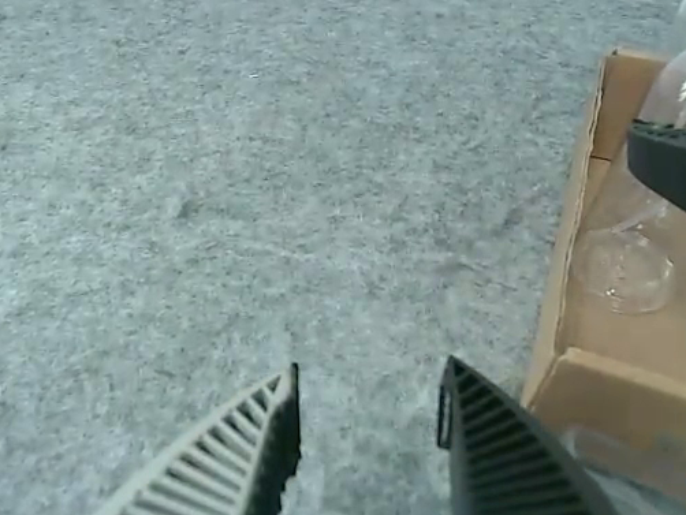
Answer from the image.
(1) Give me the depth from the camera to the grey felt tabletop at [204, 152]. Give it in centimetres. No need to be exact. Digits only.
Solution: 31
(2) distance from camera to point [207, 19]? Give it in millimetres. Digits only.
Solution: 391
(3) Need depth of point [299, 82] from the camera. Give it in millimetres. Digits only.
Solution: 350
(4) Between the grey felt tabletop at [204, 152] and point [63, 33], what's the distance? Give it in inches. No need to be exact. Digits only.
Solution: 6
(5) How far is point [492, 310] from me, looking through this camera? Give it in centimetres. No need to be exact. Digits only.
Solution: 25
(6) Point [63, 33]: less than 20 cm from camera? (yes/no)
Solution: No.
